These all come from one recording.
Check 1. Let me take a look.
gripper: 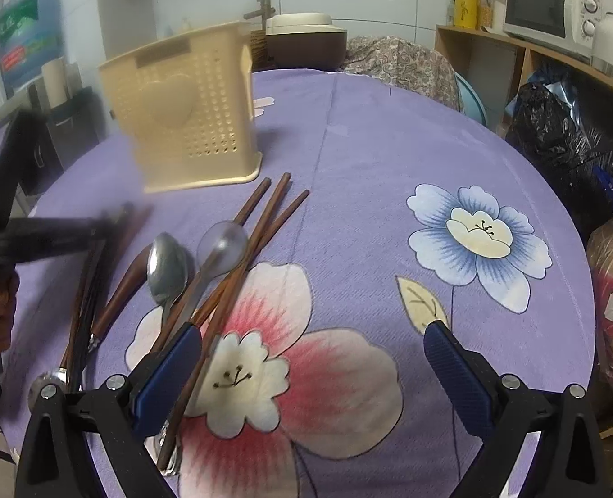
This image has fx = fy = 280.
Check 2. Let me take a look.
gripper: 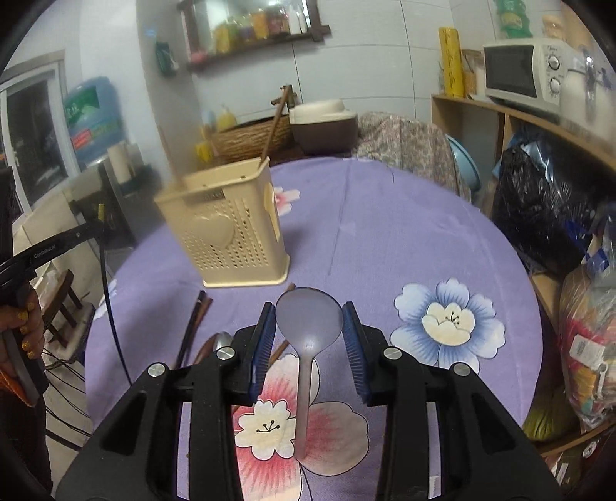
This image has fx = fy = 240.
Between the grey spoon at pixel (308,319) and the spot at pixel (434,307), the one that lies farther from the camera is the spot at pixel (434,307).
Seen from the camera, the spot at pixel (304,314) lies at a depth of 12.3 centimetres.
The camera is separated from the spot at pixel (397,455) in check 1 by 10.2 centimetres.
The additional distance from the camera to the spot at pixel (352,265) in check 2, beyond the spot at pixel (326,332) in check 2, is 20.7 centimetres.
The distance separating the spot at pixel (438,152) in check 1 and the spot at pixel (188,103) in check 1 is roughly 27.8 centimetres.
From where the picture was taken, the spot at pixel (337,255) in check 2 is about 34.6 centimetres away.
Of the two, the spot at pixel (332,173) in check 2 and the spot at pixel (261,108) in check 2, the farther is the spot at pixel (261,108) in check 2.
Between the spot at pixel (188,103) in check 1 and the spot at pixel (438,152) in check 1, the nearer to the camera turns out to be the spot at pixel (188,103) in check 1.
